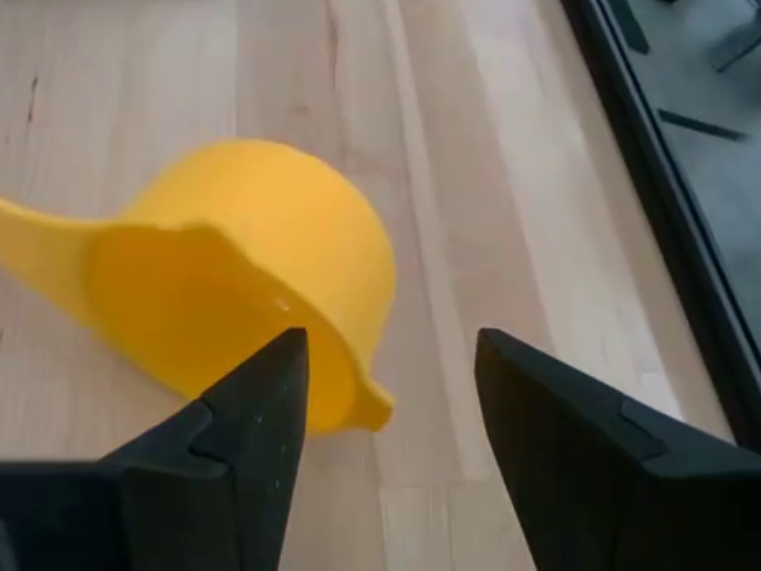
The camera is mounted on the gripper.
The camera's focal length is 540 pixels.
how much to nudge the hand left or right for the yellow cup at <243, 251>
Answer in millimeters. Use signs: + is right.

-32

To point directly at the yellow cup at <243, 251>, which way does the arm need to shift in the wrist camera view, upward or downward?

up

Forward distance along the tool axis, fingertips to the yellow cup at <243, 251>? Answer in millimeters.

16

